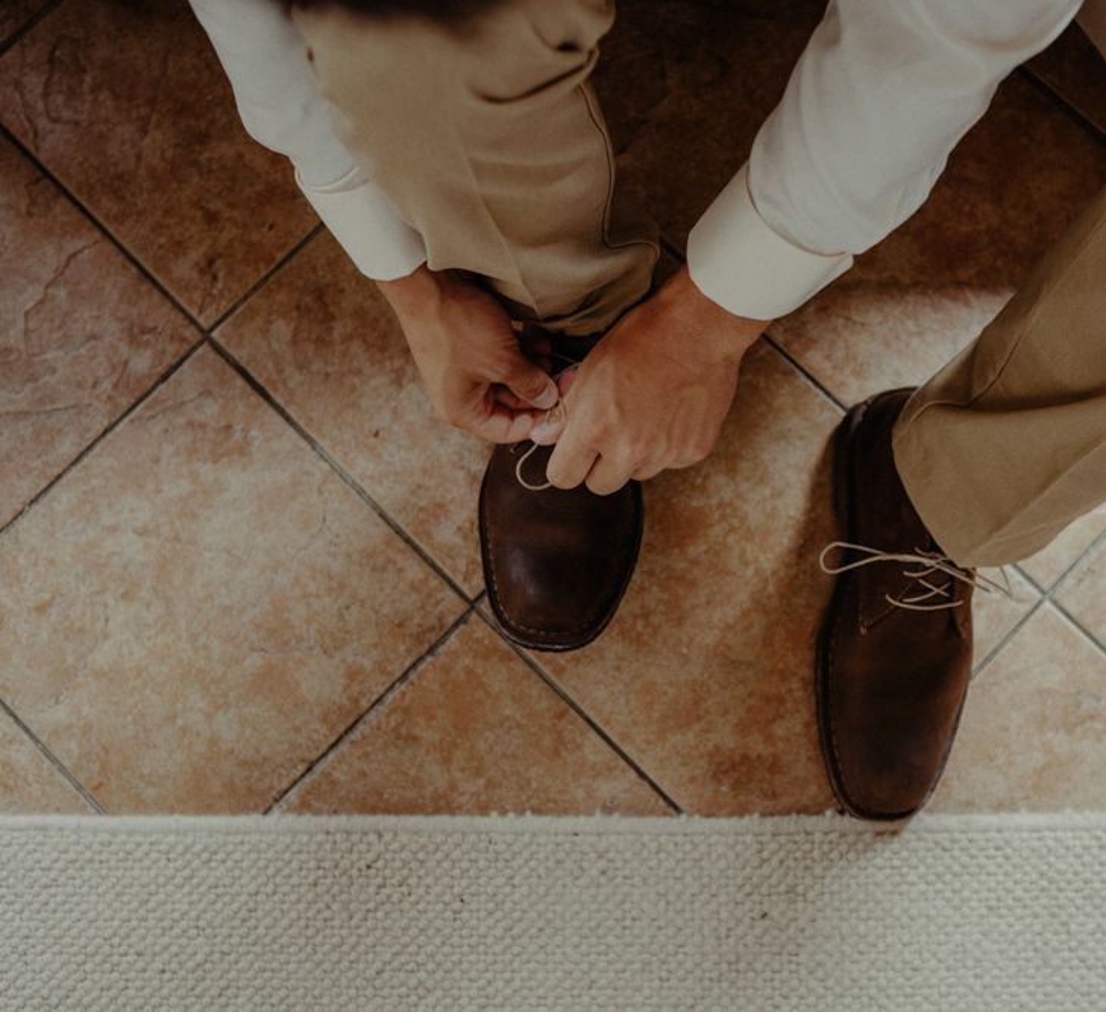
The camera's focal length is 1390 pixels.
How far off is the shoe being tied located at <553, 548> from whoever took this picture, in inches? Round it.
38 inches
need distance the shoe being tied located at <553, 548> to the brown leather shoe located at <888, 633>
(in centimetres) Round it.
24 centimetres
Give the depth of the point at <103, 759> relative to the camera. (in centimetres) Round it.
102 centimetres
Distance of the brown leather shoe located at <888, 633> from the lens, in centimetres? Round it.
97 centimetres
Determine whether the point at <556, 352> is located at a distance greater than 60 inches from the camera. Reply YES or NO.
NO
